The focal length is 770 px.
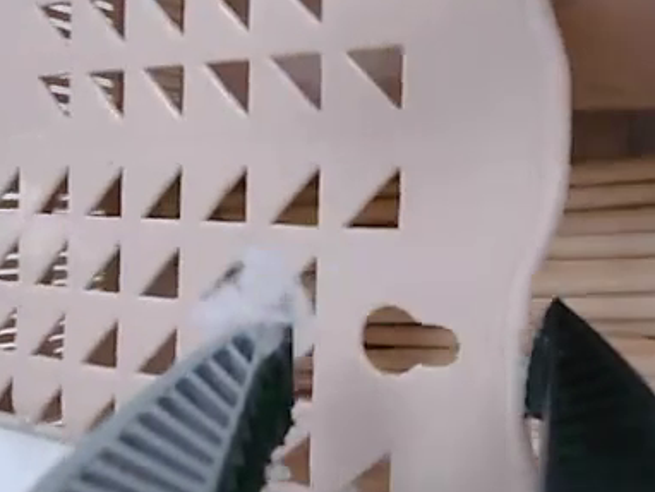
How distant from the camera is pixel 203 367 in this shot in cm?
12.0

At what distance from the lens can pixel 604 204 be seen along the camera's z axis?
0.203 metres

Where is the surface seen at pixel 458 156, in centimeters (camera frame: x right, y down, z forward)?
(2.5, -1.7, 14.4)

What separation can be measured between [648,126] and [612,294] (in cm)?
4.5

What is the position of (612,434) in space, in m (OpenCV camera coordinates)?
(0.036, 0.024, 0.099)

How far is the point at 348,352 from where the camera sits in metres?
0.157

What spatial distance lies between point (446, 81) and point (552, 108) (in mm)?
20

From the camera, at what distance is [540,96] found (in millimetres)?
138

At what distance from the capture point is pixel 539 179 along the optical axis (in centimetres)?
13.7

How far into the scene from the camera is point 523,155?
139 millimetres

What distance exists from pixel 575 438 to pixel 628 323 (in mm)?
114

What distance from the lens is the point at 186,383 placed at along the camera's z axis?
0.116 meters

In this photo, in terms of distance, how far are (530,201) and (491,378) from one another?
32mm

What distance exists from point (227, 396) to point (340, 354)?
4.7 centimetres

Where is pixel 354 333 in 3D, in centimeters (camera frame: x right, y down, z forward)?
(0.5, 1.7, 15.7)

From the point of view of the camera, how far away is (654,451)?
0.095m

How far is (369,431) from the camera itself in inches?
6.10
